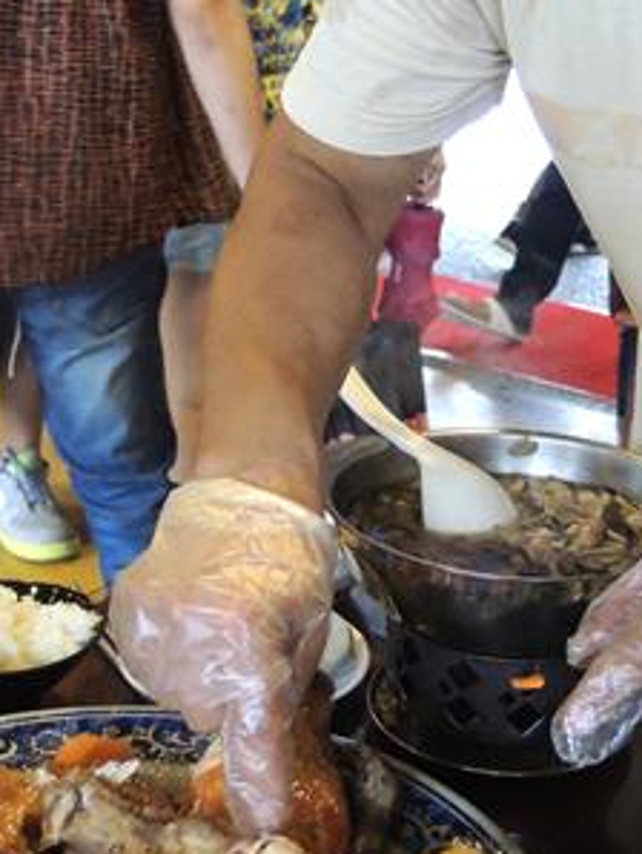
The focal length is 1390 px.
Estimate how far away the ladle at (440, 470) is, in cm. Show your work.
Endpoints: (340, 389), (511, 525)
Physical size ~ 13.5 cm
Apparent size = sqrt((511 - 340)**2 + (525 - 389)**2) = 218 px
Distance from the camera = focal length * physical size / apparent size = 1390 * 13.5 / 218 = 86.1 cm
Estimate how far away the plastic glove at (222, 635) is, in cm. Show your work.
Endpoints: (311, 511), (244, 831)
Physical size ~ 14.4 cm
Apparent size = sqrt((311 - 244)**2 + (831 - 511)**2) = 327 px
Distance from the camera = focal length * physical size / apparent size = 1390 * 14.4 / 327 = 61.2 cm
